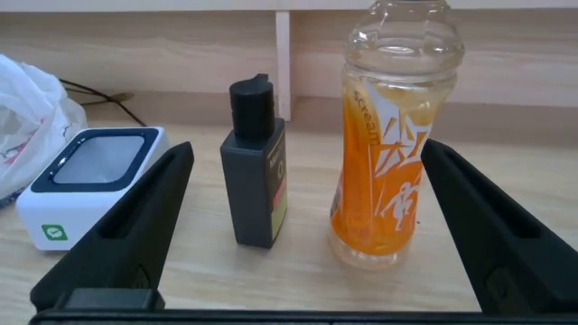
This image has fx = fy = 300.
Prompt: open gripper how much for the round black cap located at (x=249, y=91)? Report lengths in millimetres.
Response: 29 millimetres

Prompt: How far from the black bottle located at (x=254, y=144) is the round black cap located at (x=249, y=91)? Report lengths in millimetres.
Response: 38 millimetres

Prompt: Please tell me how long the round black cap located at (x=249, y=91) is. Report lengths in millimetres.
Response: 43 millimetres

